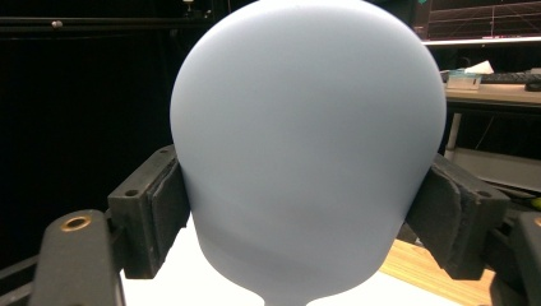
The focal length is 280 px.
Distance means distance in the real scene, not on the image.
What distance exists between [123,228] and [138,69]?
126.1 centimetres

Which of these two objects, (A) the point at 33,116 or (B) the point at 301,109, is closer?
(B) the point at 301,109

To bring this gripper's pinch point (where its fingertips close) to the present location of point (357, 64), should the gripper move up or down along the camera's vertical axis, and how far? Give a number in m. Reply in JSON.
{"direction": "up", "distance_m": 0.027}

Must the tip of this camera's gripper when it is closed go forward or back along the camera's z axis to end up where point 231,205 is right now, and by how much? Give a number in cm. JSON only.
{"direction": "back", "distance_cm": 3.0}

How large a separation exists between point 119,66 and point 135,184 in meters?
1.209

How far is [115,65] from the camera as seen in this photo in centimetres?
107.4

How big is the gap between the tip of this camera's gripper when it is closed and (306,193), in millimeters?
36

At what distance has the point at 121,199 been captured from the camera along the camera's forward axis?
0.068 meters

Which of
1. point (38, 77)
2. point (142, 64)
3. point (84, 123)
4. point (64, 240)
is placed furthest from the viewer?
point (142, 64)

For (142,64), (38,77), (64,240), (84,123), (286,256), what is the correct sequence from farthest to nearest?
(142,64) → (84,123) → (38,77) → (286,256) → (64,240)

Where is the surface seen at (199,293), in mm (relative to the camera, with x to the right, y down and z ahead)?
(-87, 174, 340)

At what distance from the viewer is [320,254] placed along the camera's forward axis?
0.284ft

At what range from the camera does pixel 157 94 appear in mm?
1260

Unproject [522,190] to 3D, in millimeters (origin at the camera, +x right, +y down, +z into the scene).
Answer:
(1470, 221, 1605)

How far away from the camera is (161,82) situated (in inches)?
49.78

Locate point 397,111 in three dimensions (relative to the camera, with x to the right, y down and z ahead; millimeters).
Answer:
(31, -10, 67)

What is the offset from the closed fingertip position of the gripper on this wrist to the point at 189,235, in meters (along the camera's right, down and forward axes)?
(-0.138, 0.126, 0.332)

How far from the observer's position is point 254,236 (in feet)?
0.279

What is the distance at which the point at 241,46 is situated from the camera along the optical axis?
0.066 m

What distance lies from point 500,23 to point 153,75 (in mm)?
1475

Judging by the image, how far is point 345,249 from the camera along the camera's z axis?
8.6 cm

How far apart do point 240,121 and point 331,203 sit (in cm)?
3.4

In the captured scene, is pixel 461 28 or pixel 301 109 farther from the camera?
pixel 461 28

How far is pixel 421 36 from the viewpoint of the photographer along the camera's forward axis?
1280 mm

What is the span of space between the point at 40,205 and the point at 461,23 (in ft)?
5.892

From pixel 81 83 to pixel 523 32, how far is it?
1.706 m

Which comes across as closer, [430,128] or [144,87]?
[430,128]
